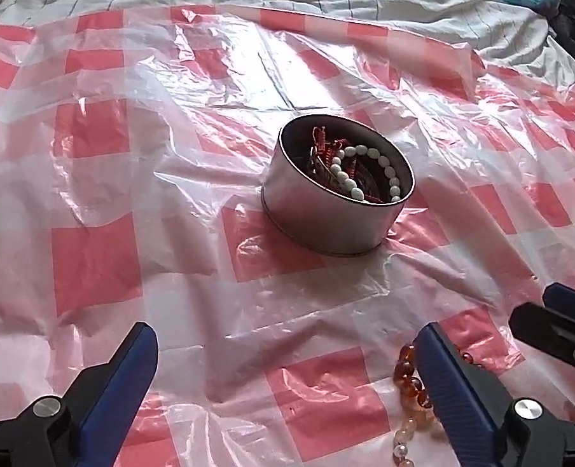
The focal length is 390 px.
What distance separates the red-and-white checked plastic sheet @ (1, 206) from the camera? (in cm) Round it. Answer in a sentence. Answer: The estimated depth of the red-and-white checked plastic sheet @ (1, 206) from the camera is 20 cm.
What distance separates point (6, 323) from the camera? (in cm) Round it. Answer in a sentence. Answer: The estimated depth of point (6, 323) from the camera is 17 cm.
What distance separates the round metal tin @ (325, 231) from the camera? (in cm) Round it. Answer in a sentence. Answer: The estimated depth of the round metal tin @ (325, 231) from the camera is 24 cm.
What distance separates point (89, 438) from the camera? (in cm) Round it. Answer in a sentence. Answer: The estimated depth of point (89, 438) from the camera is 7 cm.
What distance separates point (86, 171) from the camera? (in cm) Round it. Answer in a sentence. Answer: The estimated depth of point (86, 171) from the camera is 24 cm.
What distance separates point (30, 140) from the camera? (in cm) Round it. Answer in a sentence. Answer: The estimated depth of point (30, 140) from the camera is 23 cm.
